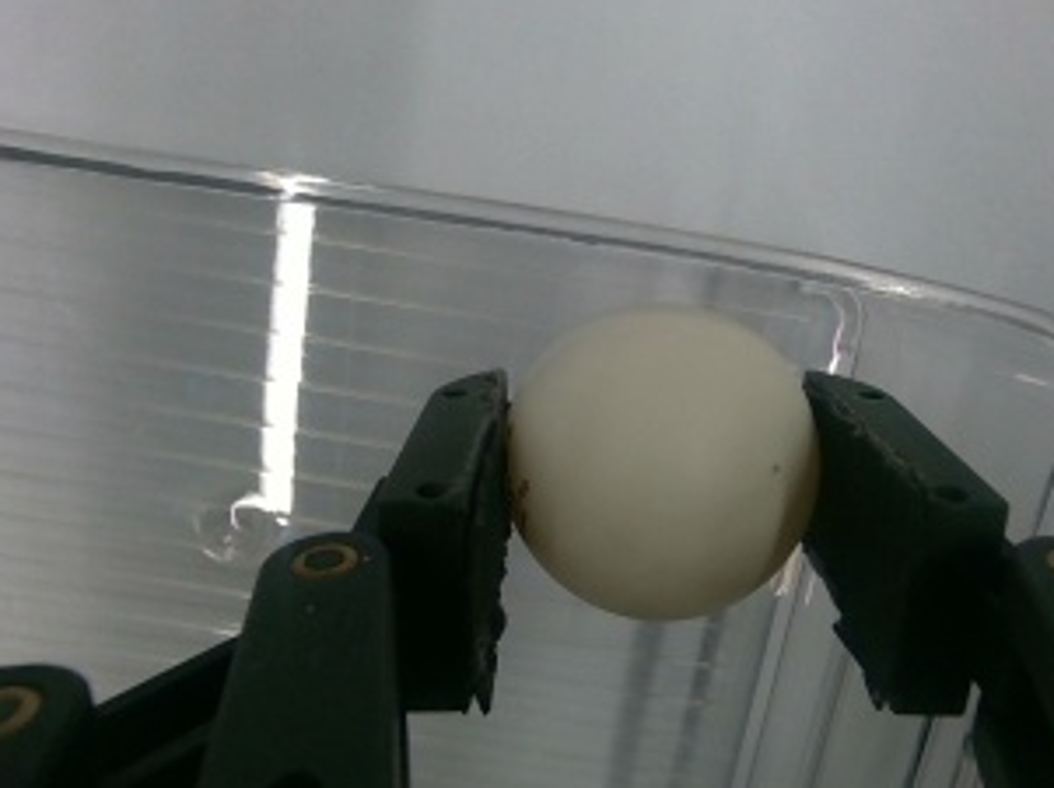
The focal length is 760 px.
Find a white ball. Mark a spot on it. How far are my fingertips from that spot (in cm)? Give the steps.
Where the fingertips would meet: pixel (653, 435), depth ≈ 11.4 cm
White ball: pixel (663, 457), depth ≈ 7.7 cm
Ahead = object depth - fingertip depth = 7.7 - 11.4 = -3.7 cm
Right of the fingertips ≈ -0.2 cm
Down from the fingertips ≈ 0.0 cm
Straight-line distance = √(ahead² + right² + down²) = √((-3.7)² + (-0.2)² + 0.0²) = 3.7 cm
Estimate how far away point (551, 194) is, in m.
0.16
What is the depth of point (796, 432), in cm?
8.4
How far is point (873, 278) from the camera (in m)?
0.16
